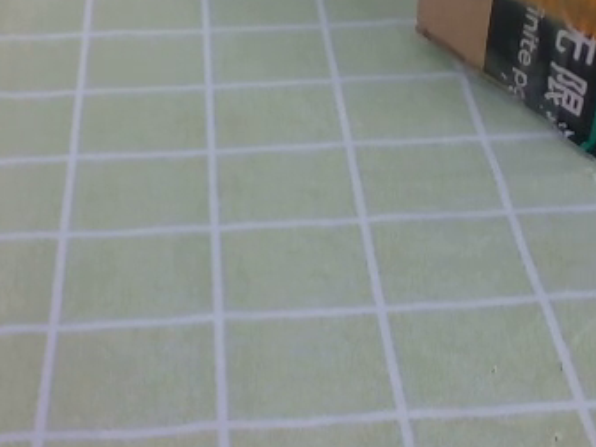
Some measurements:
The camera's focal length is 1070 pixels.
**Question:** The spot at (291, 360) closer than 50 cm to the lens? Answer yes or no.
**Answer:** Yes

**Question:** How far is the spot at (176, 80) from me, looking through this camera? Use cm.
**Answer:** ~41.9 cm

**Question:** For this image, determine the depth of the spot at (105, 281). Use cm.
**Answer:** ~33.5 cm

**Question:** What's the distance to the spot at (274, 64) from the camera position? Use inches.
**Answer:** ~16.8 in

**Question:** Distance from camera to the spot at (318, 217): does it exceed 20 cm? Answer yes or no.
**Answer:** Yes

